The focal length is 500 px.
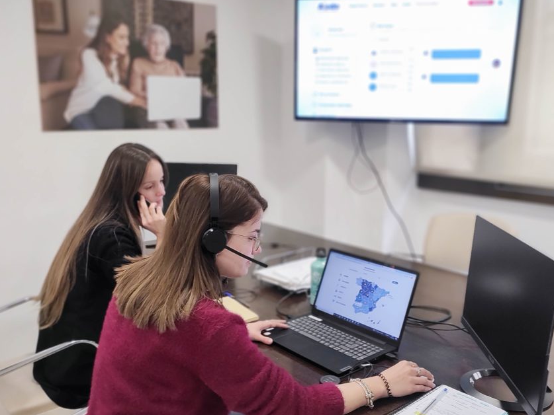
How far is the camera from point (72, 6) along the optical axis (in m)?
2.52

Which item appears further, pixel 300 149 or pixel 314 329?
pixel 300 149

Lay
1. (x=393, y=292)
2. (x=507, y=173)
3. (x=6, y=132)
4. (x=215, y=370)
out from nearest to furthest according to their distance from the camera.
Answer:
(x=215, y=370), (x=393, y=292), (x=6, y=132), (x=507, y=173)

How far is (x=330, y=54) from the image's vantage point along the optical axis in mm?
3016

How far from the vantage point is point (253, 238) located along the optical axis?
1.17 metres

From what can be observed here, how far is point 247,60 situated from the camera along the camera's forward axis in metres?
3.30

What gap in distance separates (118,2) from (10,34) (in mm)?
574

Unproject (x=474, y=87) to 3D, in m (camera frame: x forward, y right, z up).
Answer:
(2.80, 1.10, 0.67)

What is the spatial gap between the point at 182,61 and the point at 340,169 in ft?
4.07

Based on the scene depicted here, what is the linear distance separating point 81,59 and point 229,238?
6.27 feet

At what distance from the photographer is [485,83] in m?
2.77

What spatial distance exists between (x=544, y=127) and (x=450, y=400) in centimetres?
211

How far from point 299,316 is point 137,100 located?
175 centimetres

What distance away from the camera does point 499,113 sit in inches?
110

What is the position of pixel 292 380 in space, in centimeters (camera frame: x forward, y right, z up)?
(109, 3, -38)

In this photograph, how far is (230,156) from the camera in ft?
10.9

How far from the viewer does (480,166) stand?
10.1ft

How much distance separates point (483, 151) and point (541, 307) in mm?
2229

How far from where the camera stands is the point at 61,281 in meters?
1.67

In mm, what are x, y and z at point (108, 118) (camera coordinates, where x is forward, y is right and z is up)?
(2742, -918, 484)

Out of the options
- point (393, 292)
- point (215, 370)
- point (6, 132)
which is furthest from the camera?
point (6, 132)

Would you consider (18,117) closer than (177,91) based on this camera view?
Yes

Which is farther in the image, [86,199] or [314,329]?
[86,199]
